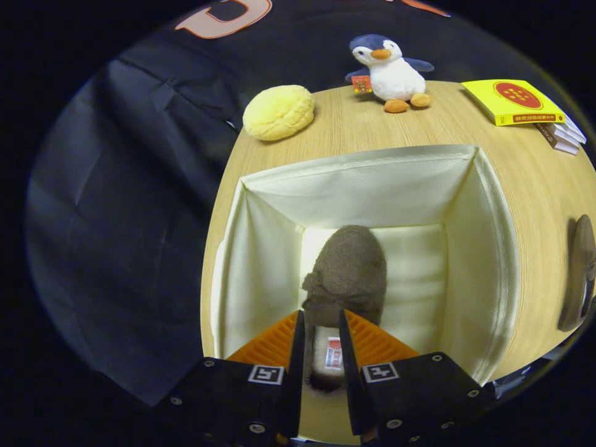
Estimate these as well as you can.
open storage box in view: yes
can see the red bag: no
